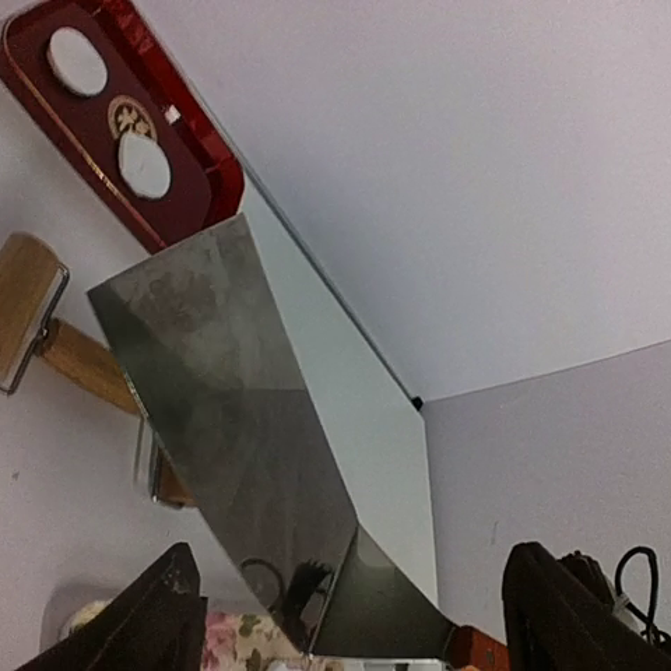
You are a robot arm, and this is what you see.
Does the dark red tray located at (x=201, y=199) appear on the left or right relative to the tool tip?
Left
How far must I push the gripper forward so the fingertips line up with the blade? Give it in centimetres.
4.1 centimeters
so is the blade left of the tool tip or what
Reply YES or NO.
YES
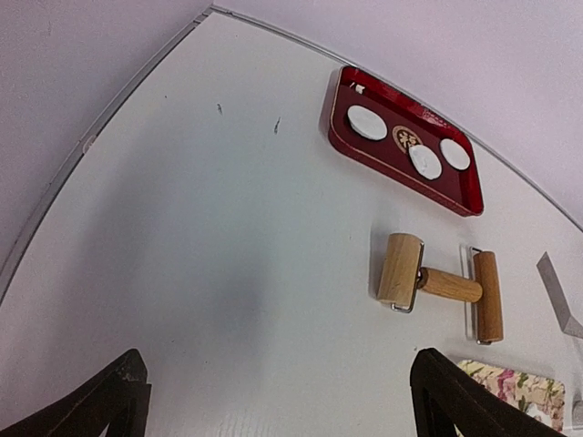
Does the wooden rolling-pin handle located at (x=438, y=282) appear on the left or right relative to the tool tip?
Right
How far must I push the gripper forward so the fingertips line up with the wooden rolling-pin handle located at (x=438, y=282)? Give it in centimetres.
14.7 centimeters
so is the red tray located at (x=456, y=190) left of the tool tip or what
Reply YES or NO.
NO
